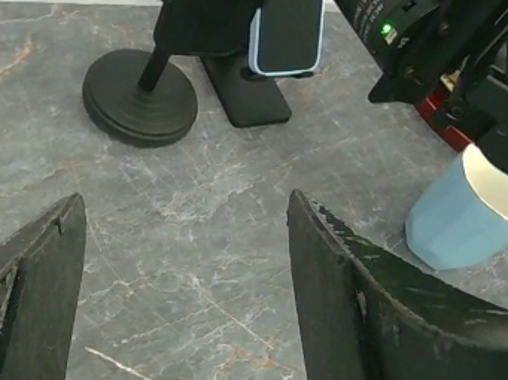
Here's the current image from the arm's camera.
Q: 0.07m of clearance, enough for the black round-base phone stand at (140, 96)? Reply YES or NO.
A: NO
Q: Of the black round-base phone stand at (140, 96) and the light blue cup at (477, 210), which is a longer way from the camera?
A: The black round-base phone stand
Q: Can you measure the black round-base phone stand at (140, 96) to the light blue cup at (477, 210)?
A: 0.305m
